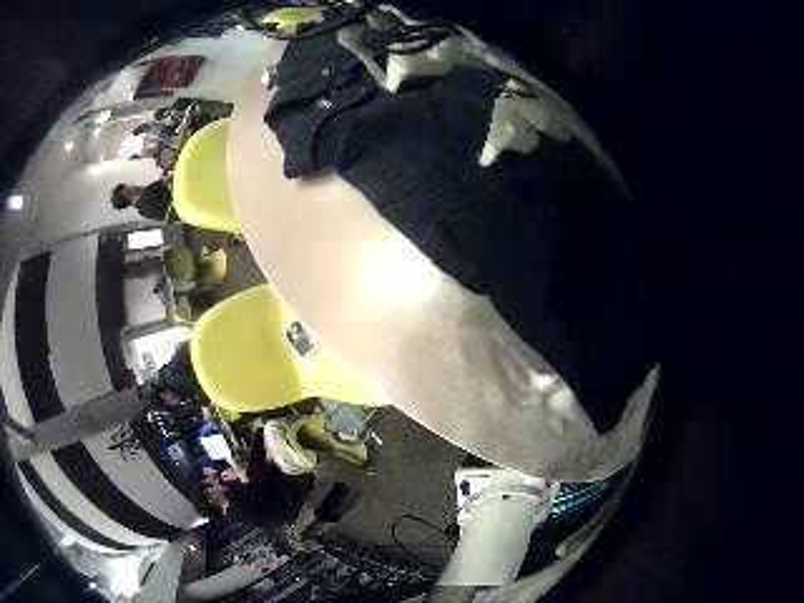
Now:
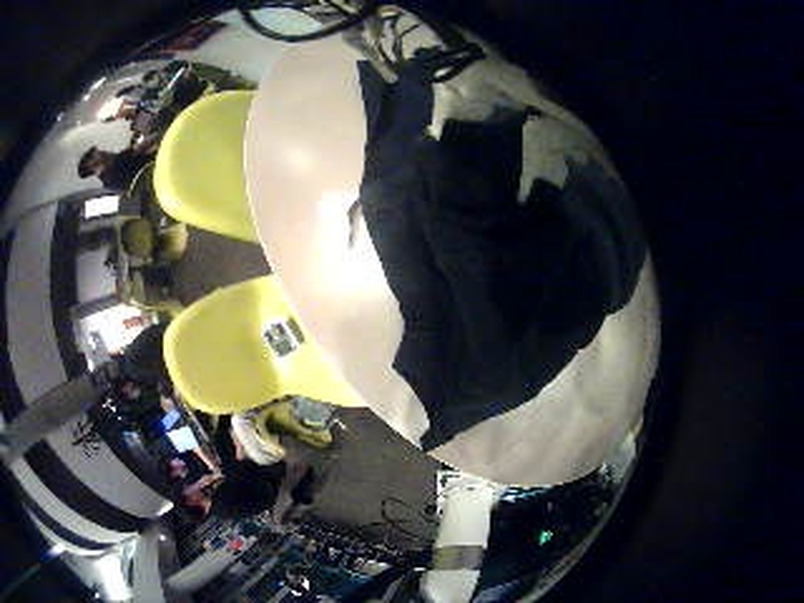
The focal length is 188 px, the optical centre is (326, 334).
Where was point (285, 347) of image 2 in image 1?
[304, 346]
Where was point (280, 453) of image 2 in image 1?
[306, 464]
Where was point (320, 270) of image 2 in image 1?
[269, 214]
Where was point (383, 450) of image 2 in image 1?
[423, 468]
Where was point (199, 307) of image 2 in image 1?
[221, 309]
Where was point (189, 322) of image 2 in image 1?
[212, 323]
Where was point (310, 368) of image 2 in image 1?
[330, 368]
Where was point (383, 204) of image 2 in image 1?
[289, 136]
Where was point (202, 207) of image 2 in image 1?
[209, 211]
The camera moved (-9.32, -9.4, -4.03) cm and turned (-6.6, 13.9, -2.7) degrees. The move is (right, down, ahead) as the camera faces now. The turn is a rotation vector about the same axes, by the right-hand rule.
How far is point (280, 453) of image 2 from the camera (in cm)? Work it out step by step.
In image 1: (306, 464)
Lens distortion: too large to triangulate
Depth: about 108.4 cm
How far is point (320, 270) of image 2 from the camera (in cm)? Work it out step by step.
In image 1: (269, 214)
Lens distortion: too large to triangulate
Depth: about 19.0 cm
